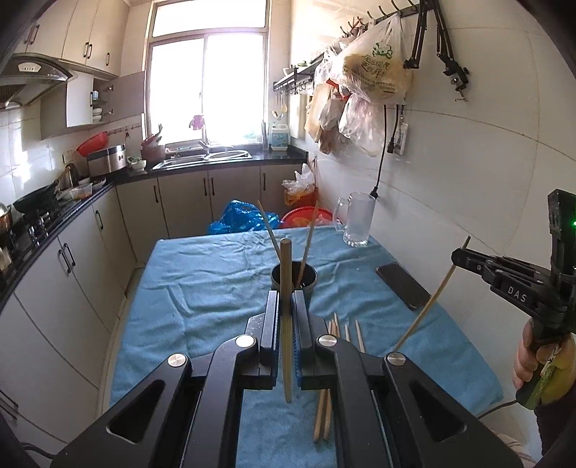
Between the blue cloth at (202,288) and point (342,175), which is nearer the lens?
the blue cloth at (202,288)
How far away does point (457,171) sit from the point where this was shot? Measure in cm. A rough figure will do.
approx. 46 cm
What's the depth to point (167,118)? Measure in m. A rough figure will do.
approx. 1.61 m
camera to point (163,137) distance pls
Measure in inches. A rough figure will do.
approx. 66 in
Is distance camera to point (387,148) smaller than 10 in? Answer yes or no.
no
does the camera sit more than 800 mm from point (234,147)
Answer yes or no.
yes
